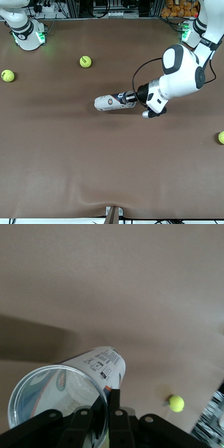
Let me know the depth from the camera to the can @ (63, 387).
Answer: 21.7 centimetres
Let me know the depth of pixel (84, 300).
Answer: 35.4 centimetres
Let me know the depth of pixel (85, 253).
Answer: 31.6 centimetres
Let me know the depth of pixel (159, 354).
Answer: 58.6 centimetres
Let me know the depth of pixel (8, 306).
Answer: 28.7 centimetres
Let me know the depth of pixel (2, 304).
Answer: 28.1 centimetres
